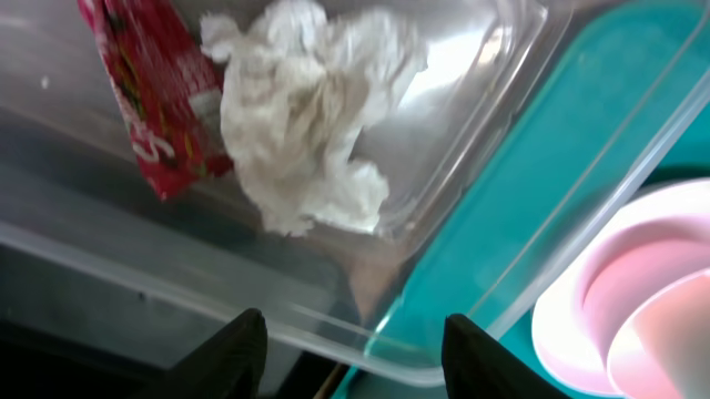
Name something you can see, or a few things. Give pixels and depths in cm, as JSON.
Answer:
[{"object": "red white-printed wrapper", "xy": [155, 90], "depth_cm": 16.6}, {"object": "tub", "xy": [466, 90], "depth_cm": 20.4}, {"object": "white tissue", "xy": [305, 122], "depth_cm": 16.9}]

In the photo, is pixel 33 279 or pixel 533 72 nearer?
pixel 533 72

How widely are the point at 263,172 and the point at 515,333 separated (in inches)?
9.33

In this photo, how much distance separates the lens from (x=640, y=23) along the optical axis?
7.55 inches

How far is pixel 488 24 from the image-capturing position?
190mm

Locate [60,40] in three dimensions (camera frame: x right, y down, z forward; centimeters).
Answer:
(-15.5, -8.4, 18.7)

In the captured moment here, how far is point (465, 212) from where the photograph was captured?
9.37 inches

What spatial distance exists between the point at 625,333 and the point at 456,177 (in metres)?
0.144

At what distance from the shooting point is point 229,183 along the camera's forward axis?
0.222 m

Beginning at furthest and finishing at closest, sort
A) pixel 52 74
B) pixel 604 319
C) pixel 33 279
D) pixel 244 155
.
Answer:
pixel 33 279 > pixel 604 319 > pixel 52 74 > pixel 244 155

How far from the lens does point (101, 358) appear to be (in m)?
0.279

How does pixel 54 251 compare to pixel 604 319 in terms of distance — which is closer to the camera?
pixel 54 251

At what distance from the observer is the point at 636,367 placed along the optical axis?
23.0 cm

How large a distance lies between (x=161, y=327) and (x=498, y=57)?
293 mm

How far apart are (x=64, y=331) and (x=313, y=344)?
0.237m

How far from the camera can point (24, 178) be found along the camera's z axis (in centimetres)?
21.7

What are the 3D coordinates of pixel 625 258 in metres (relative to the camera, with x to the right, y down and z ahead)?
(0.184, 0.040, 0.243)

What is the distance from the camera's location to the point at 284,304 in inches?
10.31
